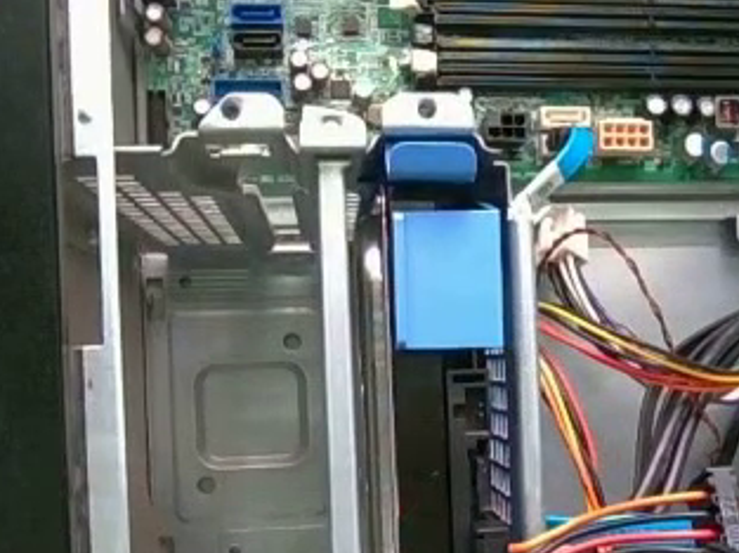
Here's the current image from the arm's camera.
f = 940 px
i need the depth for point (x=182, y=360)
Roughly 334 millimeters
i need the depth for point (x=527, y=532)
Roughly 182 millimeters
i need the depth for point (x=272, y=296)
Roughly 337 millimeters
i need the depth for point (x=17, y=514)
Roughly 157 millimeters
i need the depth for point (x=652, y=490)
Roughly 269 millimeters
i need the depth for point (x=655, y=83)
Roughly 329 millimeters
